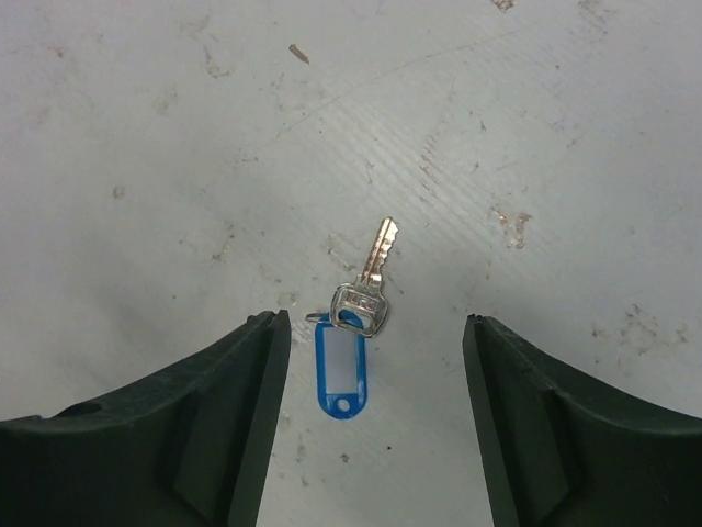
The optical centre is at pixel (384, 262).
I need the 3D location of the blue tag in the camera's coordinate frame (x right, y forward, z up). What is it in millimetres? [-19, 215, -57]
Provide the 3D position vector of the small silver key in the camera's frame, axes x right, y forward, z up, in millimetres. [-12, 214, -15]
